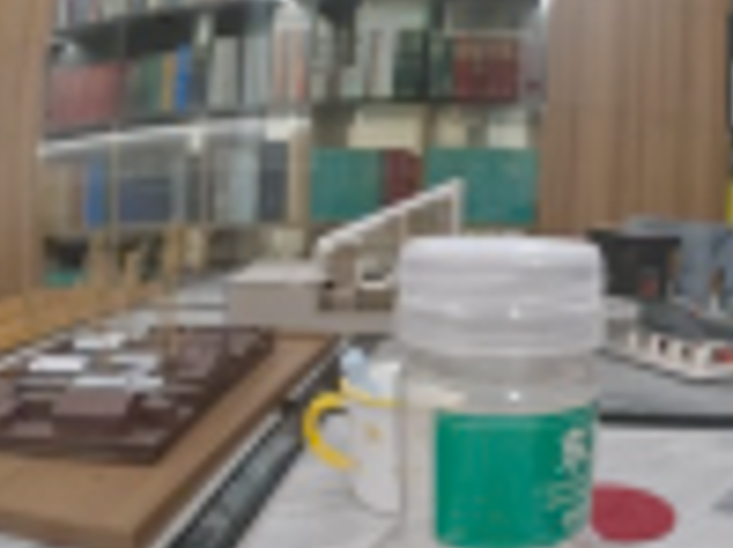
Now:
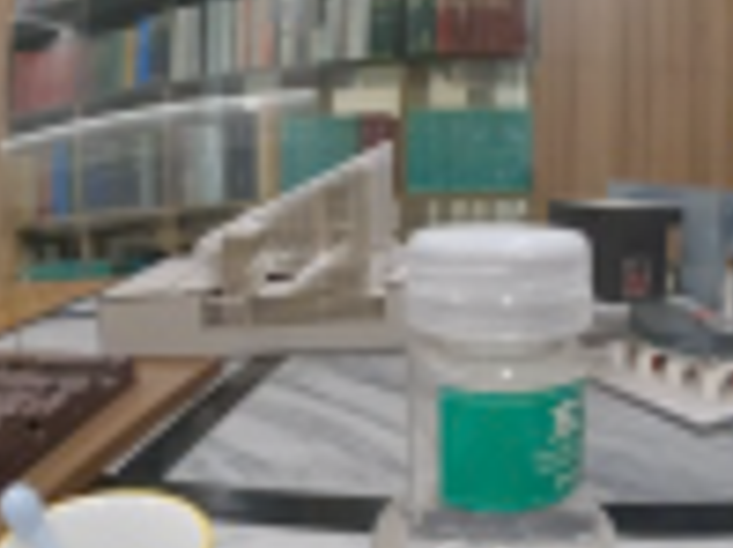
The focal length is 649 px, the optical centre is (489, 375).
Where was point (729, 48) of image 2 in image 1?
[714, 99]
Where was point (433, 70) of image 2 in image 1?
[449, 111]
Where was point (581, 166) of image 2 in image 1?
[579, 203]
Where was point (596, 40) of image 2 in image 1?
[596, 91]
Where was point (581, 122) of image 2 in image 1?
[580, 163]
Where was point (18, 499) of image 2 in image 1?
[360, 354]
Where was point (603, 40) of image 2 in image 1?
[602, 91]
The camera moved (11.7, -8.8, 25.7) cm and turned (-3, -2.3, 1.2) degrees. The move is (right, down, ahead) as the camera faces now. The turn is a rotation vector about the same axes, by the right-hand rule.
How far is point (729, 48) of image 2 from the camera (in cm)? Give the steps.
Match in image 1: (714, 99)
Lens distortion: too large to triangulate
Estimated depth ≈ 193.3 cm
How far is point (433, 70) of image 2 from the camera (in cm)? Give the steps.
Match in image 1: (449, 111)
Lens distortion: too large to triangulate
Estimated depth ≈ 205.4 cm
